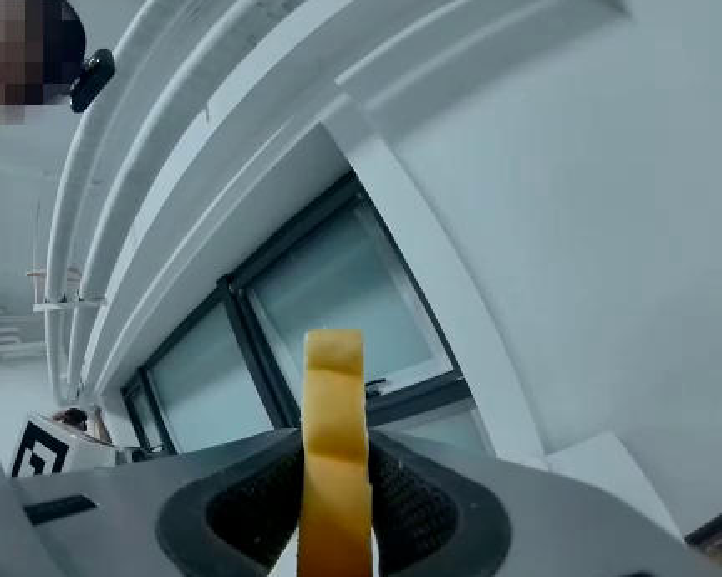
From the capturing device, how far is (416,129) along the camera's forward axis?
0.597 metres

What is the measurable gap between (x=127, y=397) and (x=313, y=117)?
3423mm

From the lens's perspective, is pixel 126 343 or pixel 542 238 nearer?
pixel 542 238

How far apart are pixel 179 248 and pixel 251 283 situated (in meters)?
0.385

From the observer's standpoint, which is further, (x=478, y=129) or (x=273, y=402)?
(x=273, y=402)

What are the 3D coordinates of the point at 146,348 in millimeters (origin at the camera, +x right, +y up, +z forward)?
(-1638, -435, 1497)

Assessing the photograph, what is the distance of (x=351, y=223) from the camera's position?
3.245ft

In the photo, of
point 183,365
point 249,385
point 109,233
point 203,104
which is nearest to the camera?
point 203,104

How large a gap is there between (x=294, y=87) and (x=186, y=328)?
1.530 meters

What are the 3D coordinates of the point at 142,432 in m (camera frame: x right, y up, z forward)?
(-2.533, -1.653, 2.030)

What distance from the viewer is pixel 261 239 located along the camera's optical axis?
108.4 centimetres

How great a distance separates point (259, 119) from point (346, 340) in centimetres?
96.6

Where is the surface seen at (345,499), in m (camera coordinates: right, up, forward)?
(-0.004, -0.079, 0.076)

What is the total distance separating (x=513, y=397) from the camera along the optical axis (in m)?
0.477

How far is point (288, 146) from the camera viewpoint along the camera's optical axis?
709 mm

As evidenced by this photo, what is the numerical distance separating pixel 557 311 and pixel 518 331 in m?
0.094

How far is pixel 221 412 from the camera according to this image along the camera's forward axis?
1373mm

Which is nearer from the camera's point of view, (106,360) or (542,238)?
(542,238)

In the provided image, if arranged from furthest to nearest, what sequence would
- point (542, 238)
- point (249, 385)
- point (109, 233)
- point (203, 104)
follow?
point (249, 385)
point (109, 233)
point (203, 104)
point (542, 238)

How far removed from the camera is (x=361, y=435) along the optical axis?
0.287 feet

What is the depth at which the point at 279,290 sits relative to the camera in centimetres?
113.9

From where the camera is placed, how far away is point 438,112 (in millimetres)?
573

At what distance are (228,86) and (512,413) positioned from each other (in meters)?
1.256
